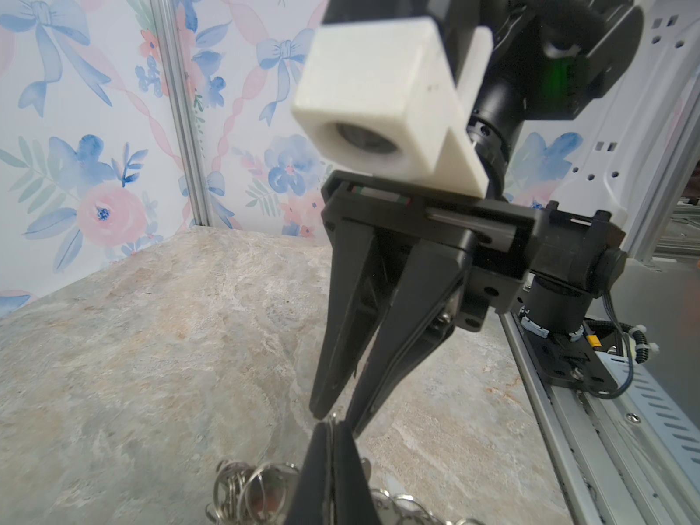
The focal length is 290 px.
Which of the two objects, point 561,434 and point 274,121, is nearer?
point 561,434

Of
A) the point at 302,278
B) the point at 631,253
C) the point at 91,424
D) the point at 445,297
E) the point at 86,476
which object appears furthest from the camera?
the point at 631,253

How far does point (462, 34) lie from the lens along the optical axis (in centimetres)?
6.8

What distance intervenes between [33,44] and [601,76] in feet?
2.389

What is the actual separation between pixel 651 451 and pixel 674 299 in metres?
0.342

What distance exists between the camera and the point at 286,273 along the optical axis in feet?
1.780

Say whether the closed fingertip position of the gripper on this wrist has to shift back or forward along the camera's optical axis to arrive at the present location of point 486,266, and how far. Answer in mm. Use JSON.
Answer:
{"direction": "forward", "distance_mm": 46}

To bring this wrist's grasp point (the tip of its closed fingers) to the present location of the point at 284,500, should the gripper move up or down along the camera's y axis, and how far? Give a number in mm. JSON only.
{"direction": "down", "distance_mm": 45}

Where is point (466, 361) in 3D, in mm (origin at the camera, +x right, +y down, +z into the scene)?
(137, 112, 361)

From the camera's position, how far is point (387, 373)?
0.118 m

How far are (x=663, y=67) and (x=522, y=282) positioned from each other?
341mm

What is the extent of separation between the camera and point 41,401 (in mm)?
281

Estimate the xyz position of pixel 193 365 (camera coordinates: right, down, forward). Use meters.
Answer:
(-0.187, 0.114, 0.335)

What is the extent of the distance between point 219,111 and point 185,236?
30.0cm

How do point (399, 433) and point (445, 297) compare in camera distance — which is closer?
point (445, 297)

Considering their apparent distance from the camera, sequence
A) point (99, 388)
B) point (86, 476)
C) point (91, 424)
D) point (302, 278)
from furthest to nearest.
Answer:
point (302, 278) > point (99, 388) > point (91, 424) > point (86, 476)

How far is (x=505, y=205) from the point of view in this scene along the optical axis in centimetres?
12.3

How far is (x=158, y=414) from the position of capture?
27.6cm

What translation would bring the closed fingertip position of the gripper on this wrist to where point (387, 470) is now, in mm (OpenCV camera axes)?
(37, 108, 150)

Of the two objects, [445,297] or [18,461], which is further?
[18,461]

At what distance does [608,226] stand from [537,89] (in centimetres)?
22.7

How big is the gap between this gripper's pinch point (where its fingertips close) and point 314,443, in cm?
1.4

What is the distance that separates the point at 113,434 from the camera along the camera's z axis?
255 mm

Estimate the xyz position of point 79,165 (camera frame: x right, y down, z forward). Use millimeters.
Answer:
(-505, -170, 516)

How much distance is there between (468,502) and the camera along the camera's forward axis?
0.745 ft

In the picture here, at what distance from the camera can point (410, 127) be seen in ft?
0.205

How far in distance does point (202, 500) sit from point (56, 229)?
1.770 ft
